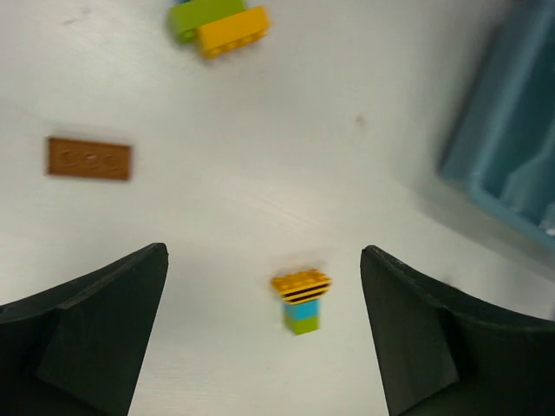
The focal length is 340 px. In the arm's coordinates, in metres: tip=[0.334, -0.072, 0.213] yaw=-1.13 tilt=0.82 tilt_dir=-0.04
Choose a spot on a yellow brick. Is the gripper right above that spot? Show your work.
Yellow brick: pixel (239, 29)
Where the gripper would land: (177, 197)
Gap right in the picture ≈ 0.053 m
Gap up in the picture ≈ 0.147 m
Picture right, in the arm's axes = (cos(yaw), sin(yaw)) = (cos(-1.13), sin(-1.13)) = (0.427, -0.904)
Picture up, in the arm's axes = (-sin(yaw), cos(yaw)) = (0.904, 0.427)
Move = gap right × picture right + gap up × picture up = 0.053 × (0.427, -0.904) + 0.147 × (0.904, 0.427) = (0.156, 0.015) m
Target = tip + move = (0.334, -0.072) + (0.156, 0.015) = (0.490, -0.057) m
Distance to move = √(0.156² + 0.015²) = 0.157 m
Lined up (within 0.02 m)? 0.157 ≥ 0.02, so no
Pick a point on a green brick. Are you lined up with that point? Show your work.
Green brick: pixel (305, 325)
Where the gripper would land: (177, 197)
Gap right in the picture ≈ 0.129 m
Gap up in the picture ≈ -0.149 m
Picture right, in the arm's axes = (cos(yaw), sin(yaw)) = (cos(-1.13), sin(-1.13)) = (0.427, -0.904)
Picture up, in the arm's axes = (-sin(yaw), cos(yaw)) = (0.904, 0.427)
Move = gap right × picture right + gap up × picture up = 0.129 × (0.427, -0.904) + (-0.149) × (0.904, 0.427) = (-0.080, -0.180) m
Target = tip + move = (0.334, -0.072) + (-0.080, -0.180) = (0.254, -0.252) m
Distance to move = √((-0.080)² + (-0.180)²) = 0.197 m
Lined up (within 0.02 m)? 0.197 ≥ 0.02, so no
